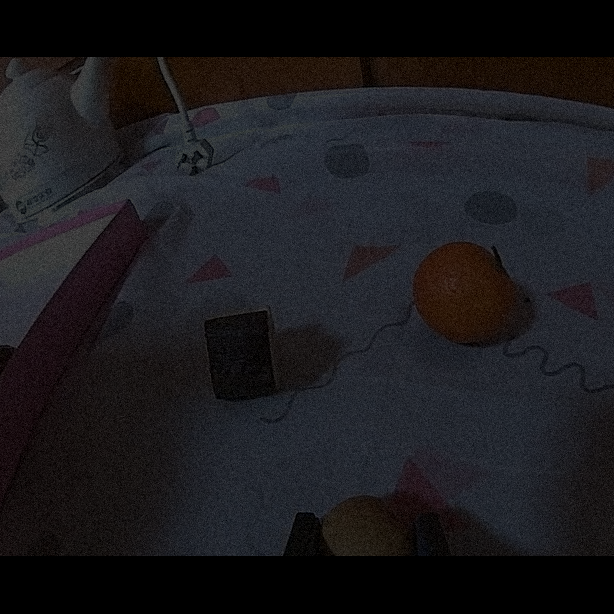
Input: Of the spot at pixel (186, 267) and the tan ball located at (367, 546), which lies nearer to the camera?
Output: the tan ball located at (367, 546)
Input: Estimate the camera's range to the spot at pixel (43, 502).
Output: 0.140m
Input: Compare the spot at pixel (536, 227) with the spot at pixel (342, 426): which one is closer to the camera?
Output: the spot at pixel (342, 426)
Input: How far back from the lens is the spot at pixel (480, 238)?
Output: 0.222m
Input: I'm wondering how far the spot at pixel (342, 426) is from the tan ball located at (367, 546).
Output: 0.054m
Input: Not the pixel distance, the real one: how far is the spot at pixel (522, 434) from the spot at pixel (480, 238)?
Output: 0.122m
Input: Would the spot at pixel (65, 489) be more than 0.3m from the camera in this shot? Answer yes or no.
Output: no
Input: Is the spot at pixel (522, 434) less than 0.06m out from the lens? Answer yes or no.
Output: no
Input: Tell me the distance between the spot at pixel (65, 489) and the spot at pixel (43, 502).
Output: 0.011m
